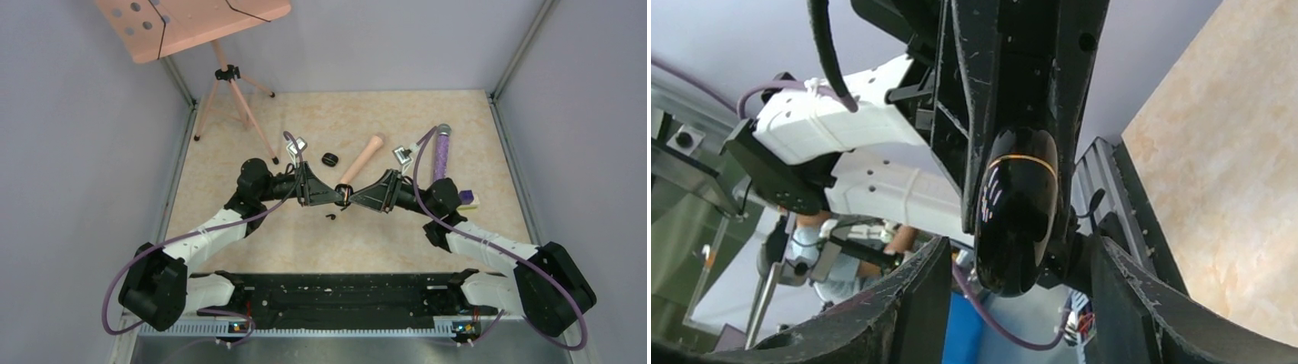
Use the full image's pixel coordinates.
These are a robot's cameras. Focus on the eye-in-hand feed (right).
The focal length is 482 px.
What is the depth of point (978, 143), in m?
0.170
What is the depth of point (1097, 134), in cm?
82.4
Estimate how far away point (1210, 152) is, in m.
0.519
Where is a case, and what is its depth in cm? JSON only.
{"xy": [1014, 203], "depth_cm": 13.5}
